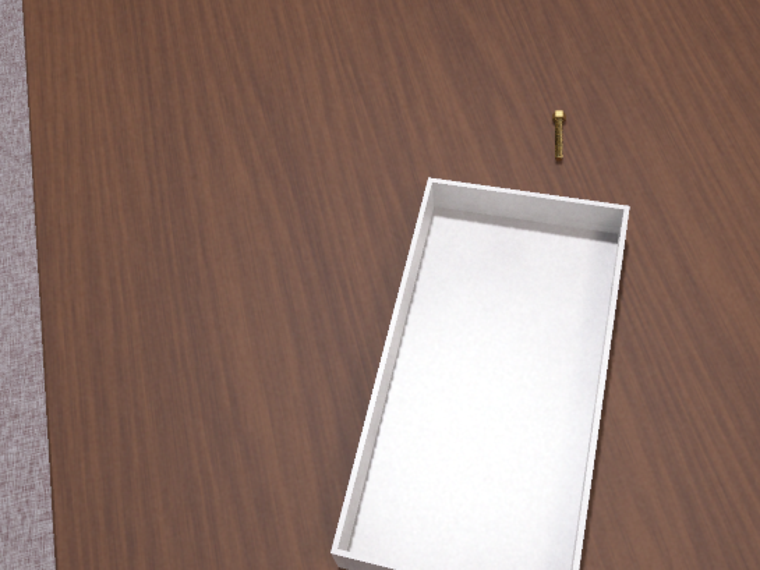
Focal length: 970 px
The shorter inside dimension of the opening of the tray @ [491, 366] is 9.1 cm.
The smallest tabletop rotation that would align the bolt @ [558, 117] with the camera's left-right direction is 85°.
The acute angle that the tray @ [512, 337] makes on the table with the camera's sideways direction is 76°.
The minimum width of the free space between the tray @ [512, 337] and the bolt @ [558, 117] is 3.6 cm.
